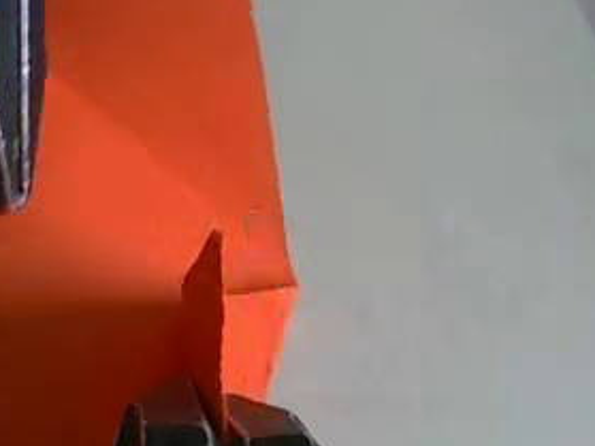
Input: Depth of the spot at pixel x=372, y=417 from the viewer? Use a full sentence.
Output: Along the camera's viewing axis, the spot at pixel x=372, y=417 is 13.3 cm out.
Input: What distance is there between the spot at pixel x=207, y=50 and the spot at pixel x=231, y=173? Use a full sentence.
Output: From the spot at pixel x=207, y=50 to the spot at pixel x=231, y=173 it is 2.1 cm.
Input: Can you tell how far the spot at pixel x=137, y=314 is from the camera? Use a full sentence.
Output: The camera is separated from the spot at pixel x=137, y=314 by 11.4 cm.
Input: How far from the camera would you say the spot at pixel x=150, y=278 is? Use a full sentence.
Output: The distance from the camera to the spot at pixel x=150, y=278 is 11.8 cm.
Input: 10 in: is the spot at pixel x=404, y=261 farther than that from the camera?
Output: No
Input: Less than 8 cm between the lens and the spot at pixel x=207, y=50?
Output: No
